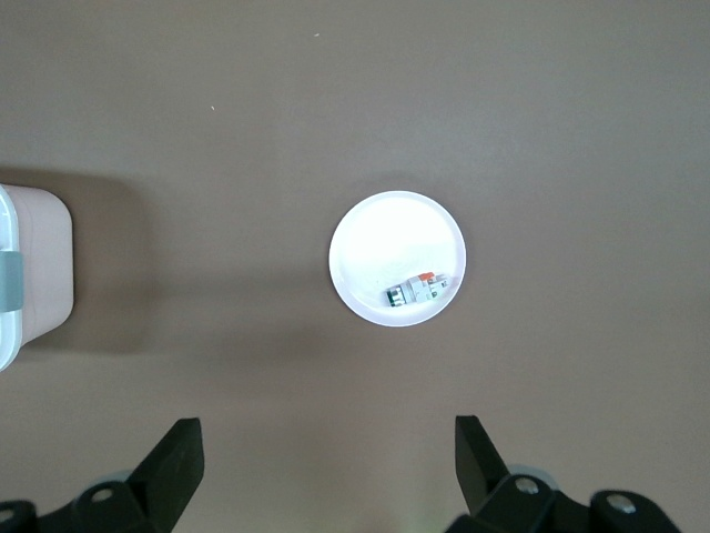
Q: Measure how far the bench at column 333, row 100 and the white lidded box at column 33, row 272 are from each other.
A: It's about 42.3 cm.
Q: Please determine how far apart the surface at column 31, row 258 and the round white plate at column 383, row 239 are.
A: Somewhere around 42.5 cm.
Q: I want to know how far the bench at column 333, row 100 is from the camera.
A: Roughly 56.9 cm.
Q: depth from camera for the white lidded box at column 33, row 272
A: Its depth is about 50.2 cm.
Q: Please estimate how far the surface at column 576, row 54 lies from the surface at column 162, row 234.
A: They're about 60.6 cm apart.
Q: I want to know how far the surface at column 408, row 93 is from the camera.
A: About 56.6 cm.
